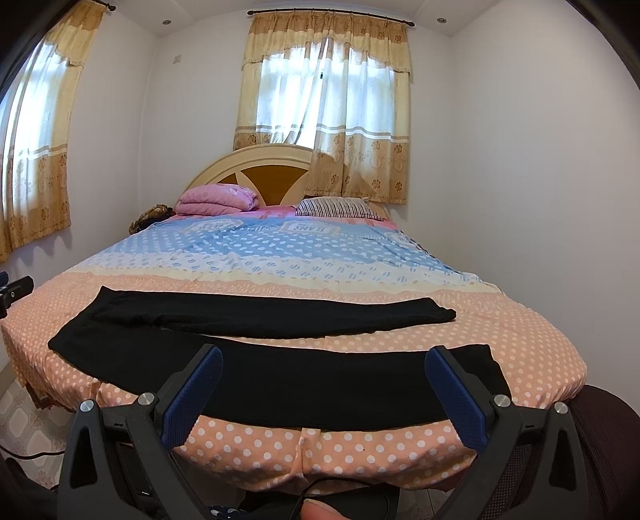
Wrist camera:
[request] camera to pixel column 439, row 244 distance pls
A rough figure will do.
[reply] 2.1 metres or so.
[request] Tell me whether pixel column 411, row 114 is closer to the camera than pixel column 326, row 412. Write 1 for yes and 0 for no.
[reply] 0
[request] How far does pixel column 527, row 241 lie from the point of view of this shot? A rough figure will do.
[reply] Close to 1.0 metres.
